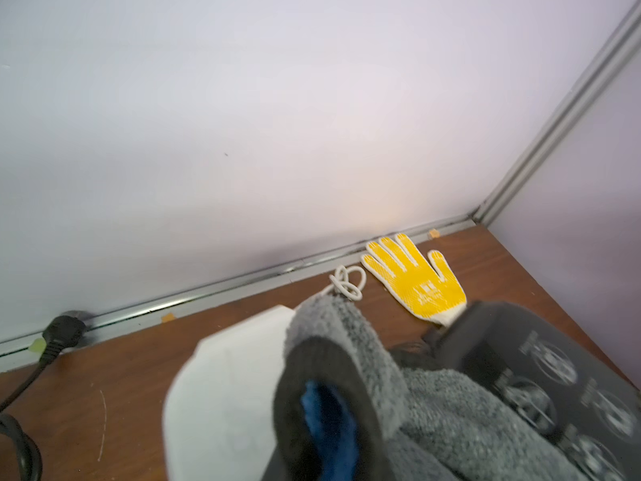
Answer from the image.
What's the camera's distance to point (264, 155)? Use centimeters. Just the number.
28.7
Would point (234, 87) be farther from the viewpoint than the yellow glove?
no
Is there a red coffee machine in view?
no
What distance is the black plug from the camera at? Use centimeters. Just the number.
32.3
